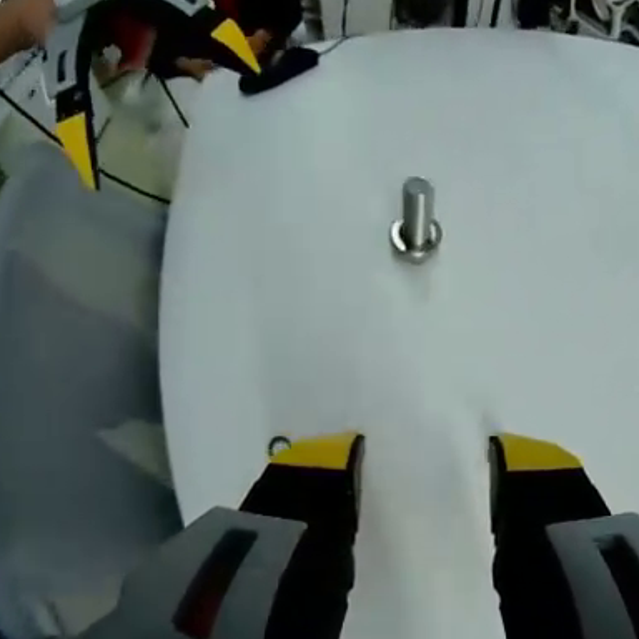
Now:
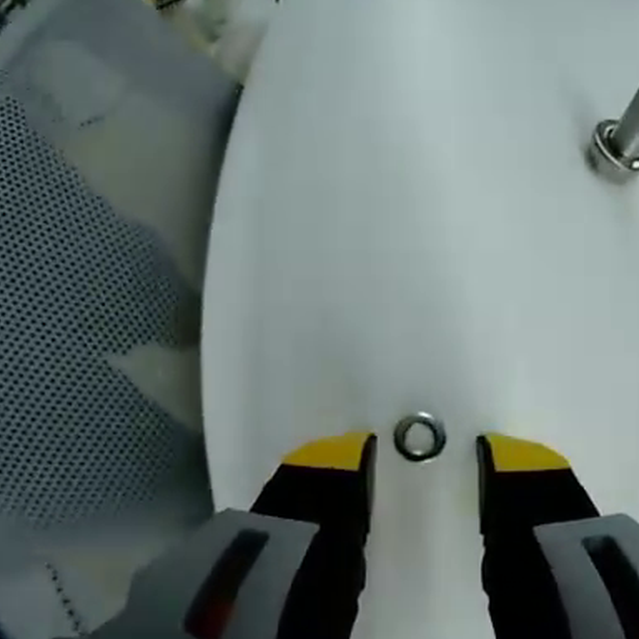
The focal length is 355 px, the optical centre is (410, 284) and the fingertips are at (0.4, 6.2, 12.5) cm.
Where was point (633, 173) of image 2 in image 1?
[428, 252]
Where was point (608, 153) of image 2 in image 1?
[400, 244]
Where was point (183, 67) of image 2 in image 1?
[123, 206]
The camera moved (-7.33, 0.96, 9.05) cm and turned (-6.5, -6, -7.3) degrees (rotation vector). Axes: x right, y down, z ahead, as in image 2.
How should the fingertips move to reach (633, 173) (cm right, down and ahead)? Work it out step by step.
Match in image 1: (428, 252)
Lens distortion: too large to triangulate
Depth ~ 14.7 cm
Right of the camera ~ 11.2 cm
Down from the camera ~ -5.6 cm
From the fingertips = (right, down, depth) - fingertips = (11.2, -5.6, 14.7) - (0.4, 6.2, 12.5) = (10.8, -11.8, 2.2) cm
Between the fingers? no
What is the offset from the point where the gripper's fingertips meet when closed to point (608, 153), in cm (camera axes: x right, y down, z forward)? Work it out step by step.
Match in image 1: (400, 244)
Lens distortion: too large to triangulate
Depth ~ 14.7 cm
Right of the camera ~ 9.8 cm
Down from the camera ~ -6.5 cm
From the fingertips = (right, down, depth) - fingertips = (9.8, -6.5, 14.7) - (0.4, 6.2, 12.5) = (9.4, -12.7, 2.2) cm
Between the fingers? no
